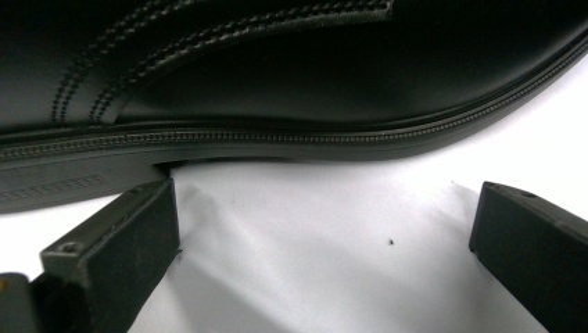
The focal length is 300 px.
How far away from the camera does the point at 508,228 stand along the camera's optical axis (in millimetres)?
73

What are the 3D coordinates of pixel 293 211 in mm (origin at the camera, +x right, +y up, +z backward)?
(0, -15, -105)

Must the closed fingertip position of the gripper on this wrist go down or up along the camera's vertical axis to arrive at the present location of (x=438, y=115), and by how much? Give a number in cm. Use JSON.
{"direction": "up", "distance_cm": 2.5}

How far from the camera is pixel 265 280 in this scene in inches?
3.79

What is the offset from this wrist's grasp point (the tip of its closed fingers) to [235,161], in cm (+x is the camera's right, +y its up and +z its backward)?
(-3.1, 1.0, -0.1)

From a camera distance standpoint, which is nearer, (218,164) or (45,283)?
(45,283)

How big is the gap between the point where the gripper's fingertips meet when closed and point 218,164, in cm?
3.8

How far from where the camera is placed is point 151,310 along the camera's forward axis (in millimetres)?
90

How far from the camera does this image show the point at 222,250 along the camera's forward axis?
0.330 feet

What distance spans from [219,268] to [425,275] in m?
0.07

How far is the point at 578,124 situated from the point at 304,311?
127 mm

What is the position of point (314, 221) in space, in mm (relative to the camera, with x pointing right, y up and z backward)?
(7, -19, -104)

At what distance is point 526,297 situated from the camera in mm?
69

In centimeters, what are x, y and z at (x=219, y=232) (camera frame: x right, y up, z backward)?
(-2.5, -2.2, -10.3)

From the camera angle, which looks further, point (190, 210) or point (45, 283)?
point (190, 210)

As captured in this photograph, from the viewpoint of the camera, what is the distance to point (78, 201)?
3.96 inches

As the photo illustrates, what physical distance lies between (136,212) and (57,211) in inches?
2.69

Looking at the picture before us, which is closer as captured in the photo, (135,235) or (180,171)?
(135,235)

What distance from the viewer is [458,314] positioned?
0.298 ft

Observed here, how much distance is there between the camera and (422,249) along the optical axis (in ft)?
0.32

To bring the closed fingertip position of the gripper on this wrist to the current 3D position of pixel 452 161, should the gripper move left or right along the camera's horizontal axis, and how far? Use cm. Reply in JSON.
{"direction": "right", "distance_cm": 5.1}

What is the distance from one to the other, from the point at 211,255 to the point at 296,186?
0.04 meters

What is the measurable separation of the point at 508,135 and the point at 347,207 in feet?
0.23

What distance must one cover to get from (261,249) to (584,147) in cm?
12.6

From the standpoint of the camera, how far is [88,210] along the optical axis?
9.8 cm
